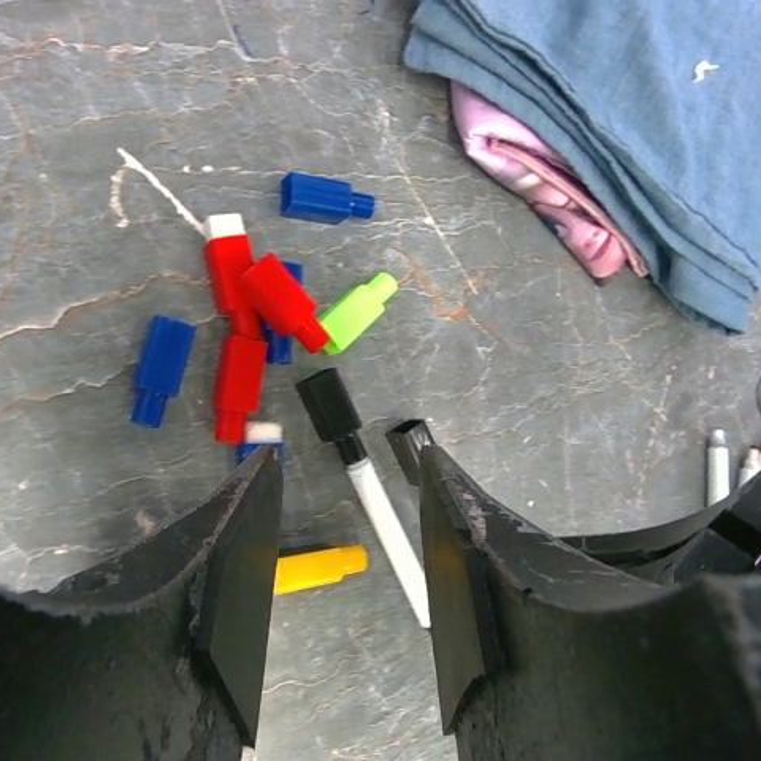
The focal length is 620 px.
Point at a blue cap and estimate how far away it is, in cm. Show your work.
Pixel: (170, 336)
Opposite edges: (145, 424), (174, 320)
Apparent size = √((174 − 145)² + (424 − 320)²) = 108 px
Actual size ≈ 3.2 cm
Distance = focal length × actual size ÷ apparent size = 620 × 3.2 ÷ 108 = 18.4 cm
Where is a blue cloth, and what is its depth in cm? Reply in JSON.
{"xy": [674, 151], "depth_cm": 25.9}
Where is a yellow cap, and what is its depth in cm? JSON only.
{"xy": [302, 571], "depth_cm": 19.9}
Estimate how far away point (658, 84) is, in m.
0.252
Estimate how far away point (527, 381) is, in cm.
26.6
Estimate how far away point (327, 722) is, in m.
0.213
